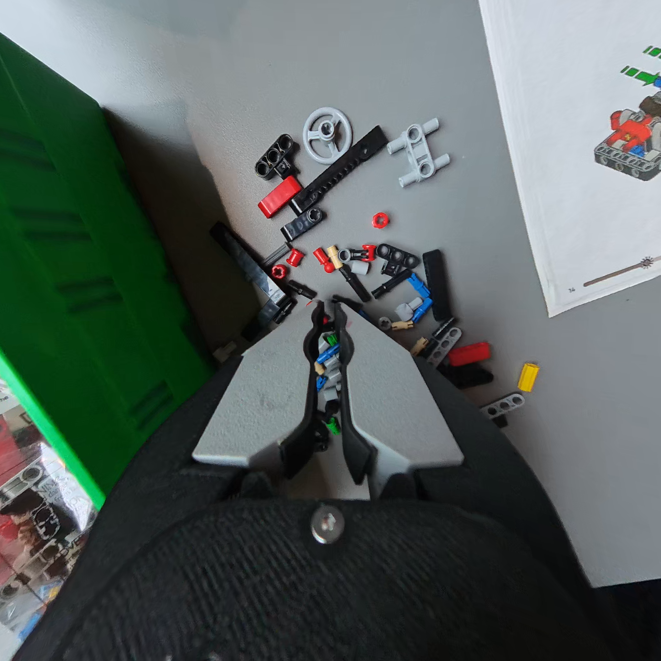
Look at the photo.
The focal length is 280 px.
**What's the range from the camera to the spot at pixel (453, 206)? Use m.**
0.145 metres

**State how much farther from the camera the spot at pixel (305, 400) is than the spot at pixel (272, 559). Use m.**
0.033 metres

**Which is the more distant of the spot at pixel (639, 636) and the spot at pixel (413, 246)?**
the spot at pixel (639, 636)

